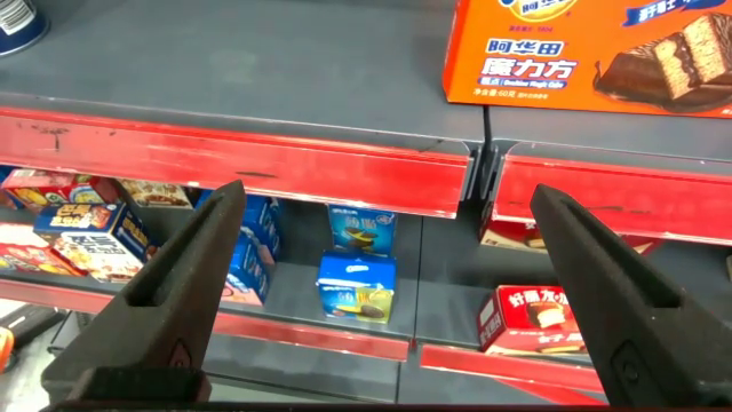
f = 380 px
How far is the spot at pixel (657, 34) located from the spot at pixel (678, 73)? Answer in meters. 0.032
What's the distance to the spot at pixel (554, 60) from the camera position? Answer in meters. 0.207
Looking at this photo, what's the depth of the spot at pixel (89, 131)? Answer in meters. 0.235
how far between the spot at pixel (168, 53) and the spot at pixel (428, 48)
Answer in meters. 0.188
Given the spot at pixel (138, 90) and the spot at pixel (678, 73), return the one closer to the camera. spot at pixel (678, 73)
